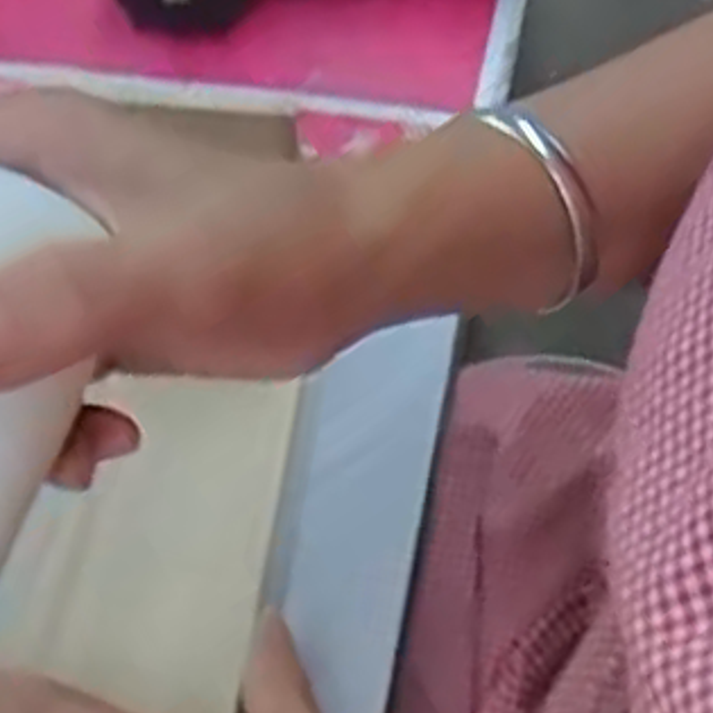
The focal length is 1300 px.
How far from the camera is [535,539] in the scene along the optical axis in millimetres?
532

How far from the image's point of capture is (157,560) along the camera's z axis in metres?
0.445

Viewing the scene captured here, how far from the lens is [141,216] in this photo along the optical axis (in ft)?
0.907

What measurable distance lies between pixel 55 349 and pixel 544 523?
320 millimetres

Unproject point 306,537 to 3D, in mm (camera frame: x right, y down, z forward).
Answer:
(-16, 61, 450)

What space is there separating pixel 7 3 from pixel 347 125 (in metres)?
0.201

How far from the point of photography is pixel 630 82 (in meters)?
0.373

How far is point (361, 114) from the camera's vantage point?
0.590 meters

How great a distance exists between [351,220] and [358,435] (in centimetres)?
16.7

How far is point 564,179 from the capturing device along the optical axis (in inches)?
13.68

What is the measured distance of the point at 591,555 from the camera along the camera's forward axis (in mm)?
516

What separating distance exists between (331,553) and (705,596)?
0.748ft

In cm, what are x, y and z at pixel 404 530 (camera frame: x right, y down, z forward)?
(1.7, 6.0, 45.7)

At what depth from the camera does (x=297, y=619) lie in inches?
17.23

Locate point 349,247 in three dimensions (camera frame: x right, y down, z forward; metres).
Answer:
(-0.001, -0.026, 0.309)

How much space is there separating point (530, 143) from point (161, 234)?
0.399ft

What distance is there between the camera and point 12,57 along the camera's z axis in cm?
64.9
